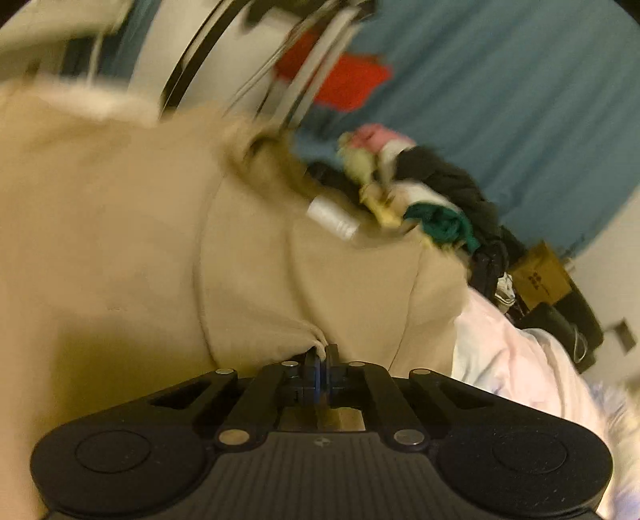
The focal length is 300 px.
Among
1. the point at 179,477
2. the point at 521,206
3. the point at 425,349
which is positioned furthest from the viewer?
the point at 521,206

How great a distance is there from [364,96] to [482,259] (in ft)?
2.148

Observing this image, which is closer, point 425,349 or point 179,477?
point 179,477

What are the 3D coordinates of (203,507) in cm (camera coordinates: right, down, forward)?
(-2.1, 4.1, 3.8)

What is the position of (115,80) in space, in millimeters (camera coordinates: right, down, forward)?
(-1029, -978, 945)

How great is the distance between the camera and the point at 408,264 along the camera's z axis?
251 millimetres

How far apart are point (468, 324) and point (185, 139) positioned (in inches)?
13.96

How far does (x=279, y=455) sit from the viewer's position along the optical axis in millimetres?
55

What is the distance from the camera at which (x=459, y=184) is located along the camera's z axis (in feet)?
2.781

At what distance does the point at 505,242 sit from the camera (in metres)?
1.338

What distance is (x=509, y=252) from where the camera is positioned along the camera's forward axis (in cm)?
135.8

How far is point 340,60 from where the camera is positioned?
69.0 centimetres

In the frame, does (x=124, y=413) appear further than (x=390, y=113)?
No

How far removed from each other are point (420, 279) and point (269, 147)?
175 millimetres

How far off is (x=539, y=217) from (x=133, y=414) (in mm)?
1723

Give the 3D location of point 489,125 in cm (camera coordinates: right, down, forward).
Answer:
(71.9, -67.1, 102.9)

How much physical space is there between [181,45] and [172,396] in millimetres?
1535

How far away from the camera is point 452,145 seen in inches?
44.08

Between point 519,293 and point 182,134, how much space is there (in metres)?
1.516

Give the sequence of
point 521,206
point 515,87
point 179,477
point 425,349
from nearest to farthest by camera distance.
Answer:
point 179,477
point 425,349
point 515,87
point 521,206

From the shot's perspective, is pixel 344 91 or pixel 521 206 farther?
pixel 521 206

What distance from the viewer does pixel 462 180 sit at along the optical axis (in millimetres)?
852

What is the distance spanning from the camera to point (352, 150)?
0.954 metres
